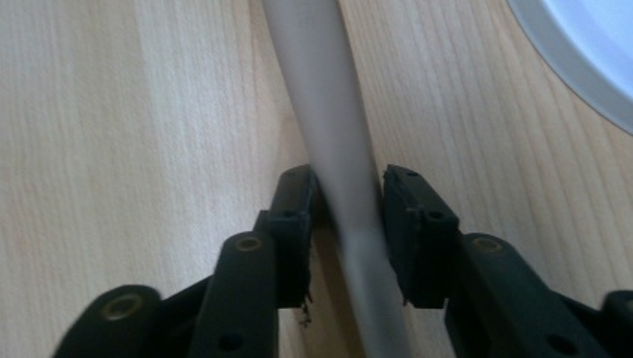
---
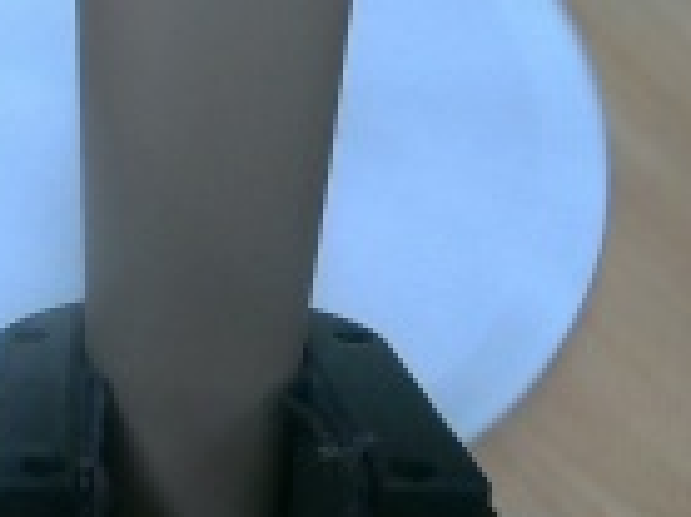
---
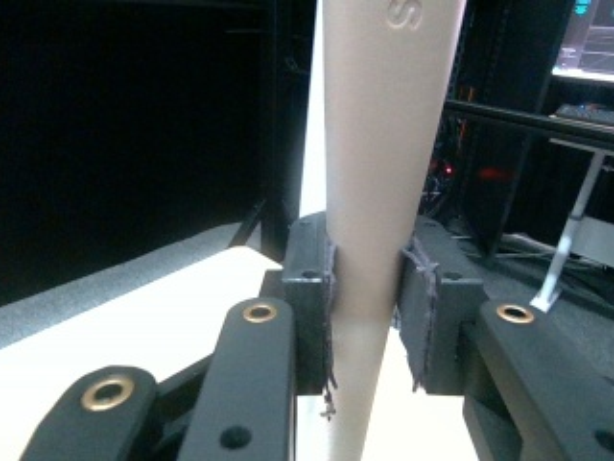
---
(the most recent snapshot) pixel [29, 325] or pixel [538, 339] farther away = Pixel [29, 325].
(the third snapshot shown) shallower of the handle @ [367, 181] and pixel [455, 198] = The handle @ [367, 181].
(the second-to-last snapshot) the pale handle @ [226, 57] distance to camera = 2.8 inches.
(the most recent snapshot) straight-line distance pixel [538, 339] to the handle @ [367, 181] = 1.5 inches.
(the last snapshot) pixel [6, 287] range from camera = 51.3 inches.
